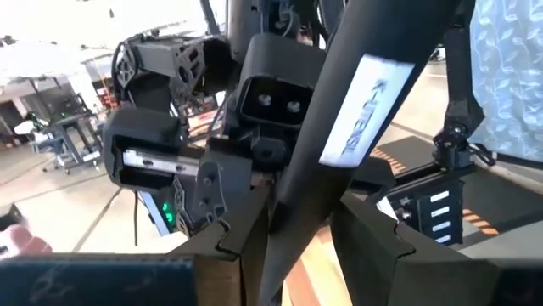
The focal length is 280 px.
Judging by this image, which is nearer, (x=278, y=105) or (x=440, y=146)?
(x=278, y=105)

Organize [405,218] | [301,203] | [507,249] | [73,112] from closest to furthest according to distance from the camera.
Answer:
[301,203] < [405,218] < [507,249] < [73,112]

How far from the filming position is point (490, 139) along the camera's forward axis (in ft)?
8.205

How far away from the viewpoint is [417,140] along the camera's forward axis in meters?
3.085

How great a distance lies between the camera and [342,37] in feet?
0.203

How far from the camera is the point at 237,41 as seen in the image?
211mm

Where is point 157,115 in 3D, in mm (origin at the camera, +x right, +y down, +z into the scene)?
(-72, -25, 169)

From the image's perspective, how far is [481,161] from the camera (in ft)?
7.871

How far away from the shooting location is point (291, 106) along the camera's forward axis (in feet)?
0.571

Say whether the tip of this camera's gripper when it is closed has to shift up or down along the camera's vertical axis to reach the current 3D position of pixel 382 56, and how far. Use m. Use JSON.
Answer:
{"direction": "up", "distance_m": 0.041}

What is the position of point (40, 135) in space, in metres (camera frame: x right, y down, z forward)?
(-3.408, -0.290, 3.971)

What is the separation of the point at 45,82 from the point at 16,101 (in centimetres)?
57.3

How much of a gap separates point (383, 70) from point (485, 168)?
285.6cm

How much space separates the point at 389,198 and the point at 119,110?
636 millimetres

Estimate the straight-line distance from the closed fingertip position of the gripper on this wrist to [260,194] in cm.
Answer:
2.0

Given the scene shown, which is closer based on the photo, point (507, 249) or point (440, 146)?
point (440, 146)

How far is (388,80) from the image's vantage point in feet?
0.206

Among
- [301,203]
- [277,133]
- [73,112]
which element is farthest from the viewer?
[73,112]

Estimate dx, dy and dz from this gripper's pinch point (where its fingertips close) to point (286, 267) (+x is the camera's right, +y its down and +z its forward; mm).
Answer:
(-5, 26, 2)

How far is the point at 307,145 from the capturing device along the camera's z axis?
78 millimetres

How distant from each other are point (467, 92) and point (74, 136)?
187.37 inches

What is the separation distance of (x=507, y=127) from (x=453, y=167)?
7.308ft

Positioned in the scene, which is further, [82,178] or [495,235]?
[82,178]

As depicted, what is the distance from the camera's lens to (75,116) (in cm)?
384.9

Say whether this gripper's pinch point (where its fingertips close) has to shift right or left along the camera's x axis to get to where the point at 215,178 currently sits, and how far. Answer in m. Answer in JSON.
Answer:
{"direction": "left", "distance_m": 0.045}

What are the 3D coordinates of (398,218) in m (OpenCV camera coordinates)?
(0.311, 0.157, 0.681)
